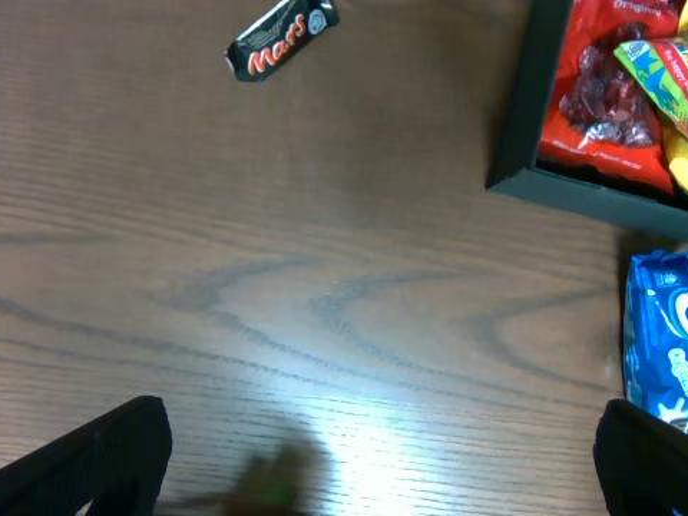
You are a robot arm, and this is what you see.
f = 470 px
Give the depth of pixel 483,93 relative to the camera. [mm] Leave out the unit. -> 329
Is pixel 235,294 less than 450 mm away from where the picture was taken? (Y/N) -> Y.
Based on this photo, what's the distance between pixel 423,344 and pixel 280,381? [mm] Leave out the unit. -> 106
Under 600 mm from the camera, pixel 423,344? (Y/N) -> Y.
does the camera sit more than 150 mm from pixel 82,356
(Y/N) -> Y.
What's the z-distance of pixel 280,381 from the camera? [mm] Leave out the unit. -> 336
What is the true 3D distance from pixel 235,294 to pixel 622,267? [mm] Leave out the unit. -> 281
How far is pixel 667,303 from me, looking through this camera? [mm] Leave out the unit. -> 286
